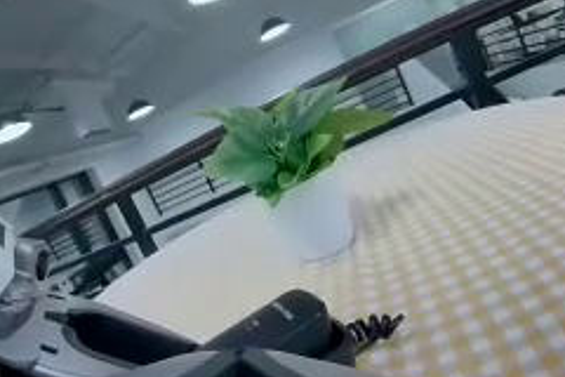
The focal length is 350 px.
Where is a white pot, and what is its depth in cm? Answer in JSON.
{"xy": [314, 217], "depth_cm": 37.7}
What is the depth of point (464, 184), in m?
0.387
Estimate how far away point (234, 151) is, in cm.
36.3
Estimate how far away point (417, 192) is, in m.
0.440
